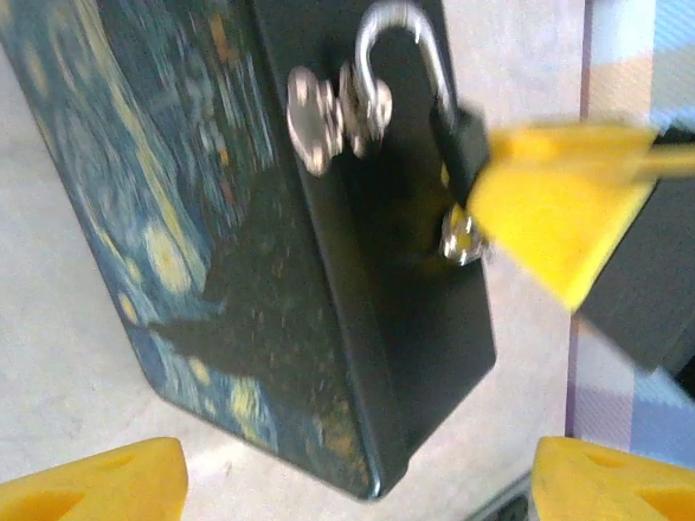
State the lateral offset of the small silvery blob at pixel column 462, row 240 with respect to the gripper tips. I need it in millimeters. Return JSON. Positive means right.
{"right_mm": 35}
Please report the up or down distance, in the wrist camera image, between the gripper's pointing line and the small silvery blob at pixel column 462, row 240. I need it in millimeters. Return JSON. Positive means down.
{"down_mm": -18}
How far forward until the jaws are level with the small silvery blob at pixel column 462, row 240? I need it in millimeters. Return JSON.
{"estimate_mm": 77}
